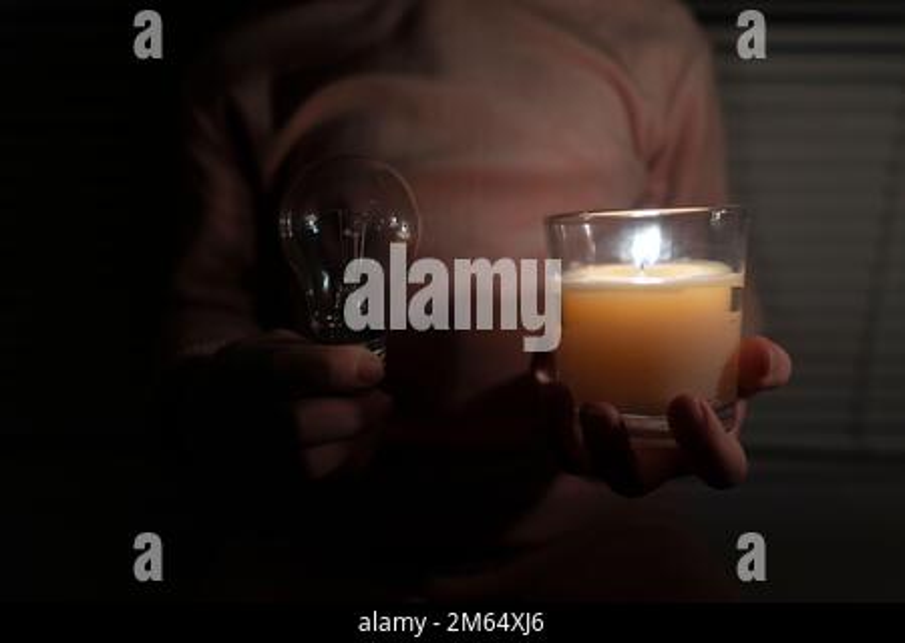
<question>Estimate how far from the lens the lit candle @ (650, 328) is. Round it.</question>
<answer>21 inches</answer>
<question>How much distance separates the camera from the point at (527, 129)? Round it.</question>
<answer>26 inches</answer>
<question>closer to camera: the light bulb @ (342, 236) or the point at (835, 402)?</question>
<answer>the light bulb @ (342, 236)</answer>
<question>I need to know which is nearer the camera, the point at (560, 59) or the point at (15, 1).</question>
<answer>the point at (560, 59)</answer>
